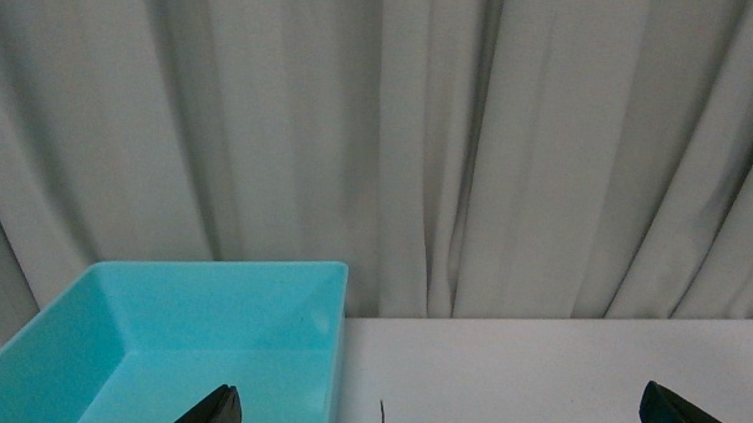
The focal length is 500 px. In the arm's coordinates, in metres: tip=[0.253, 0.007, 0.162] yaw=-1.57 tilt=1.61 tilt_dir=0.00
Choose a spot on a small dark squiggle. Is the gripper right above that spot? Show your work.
Small dark squiggle: at (382, 414)
Spot straight below the gripper: below the image
Error right in the image ≈ -0.007 m
Error up in the image ≈ 0.260 m
Image right, in the arm's axes = (cos(yaw), sin(yaw)) = (cos(-1.57), sin(-1.57)) = (0.001, -1.000)
Image up, in the arm's axes = (-sin(yaw), cos(yaw)) = (1.000, 0.001)
Move = error right × image right + error up × image up = -0.007 × (0.001, -1.000) + 0.260 × (1.000, 0.001) = (0.260, 0.007) m
Target = tip + move = (0.253, 0.007) + (0.260, 0.007) = (0.513, 0.014) m
Length of the move = √(0.260² + 0.007²) = 0.260 m
Lined up (within 0.02 m)? 0.260 ≥ 0.02, so no
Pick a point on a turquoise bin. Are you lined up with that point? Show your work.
Turquoise bin: at (166, 316)
Spot straight below the gripper: below the image
Error right in the image ≈ -0.220 m
Error up in the image ≈ 0.338 m
Image right, in the arm's axes = (cos(yaw), sin(yaw)) = (cos(-1.57), sin(-1.57)) = (0.001, -1.000)
Image up, in the arm's axes = (-sin(yaw), cos(yaw)) = (1.000, 0.001)
Move = error right × image right + error up × image up = -0.220 × (0.001, -1.000) + 0.338 × (1.000, 0.001) = (0.338, 0.220) m
Target = tip + move = (0.253, 0.007) + (0.338, 0.220) = (0.591, 0.227) m
Length of the move = √(0.338² + 0.220²) = 0.403 m
Lined up (within 0.02 m)? 0.403 ≥ 0.02, so no
